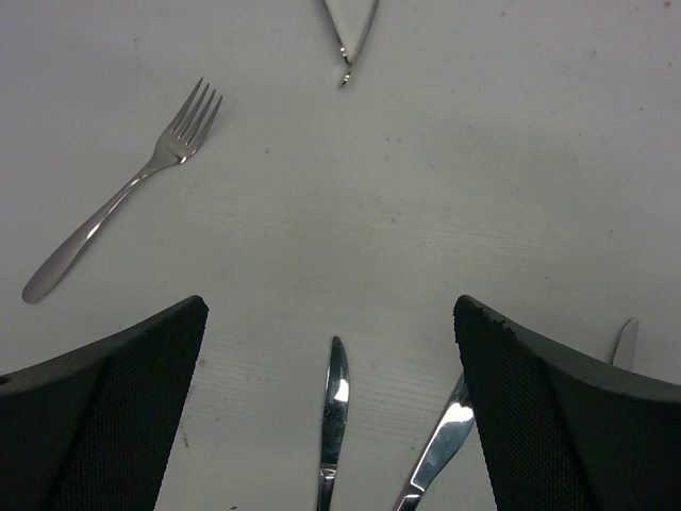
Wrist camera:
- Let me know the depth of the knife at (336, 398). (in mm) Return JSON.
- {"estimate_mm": 287}
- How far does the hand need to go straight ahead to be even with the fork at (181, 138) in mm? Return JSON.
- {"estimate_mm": 177}
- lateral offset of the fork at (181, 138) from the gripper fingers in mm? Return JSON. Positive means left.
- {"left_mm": 107}
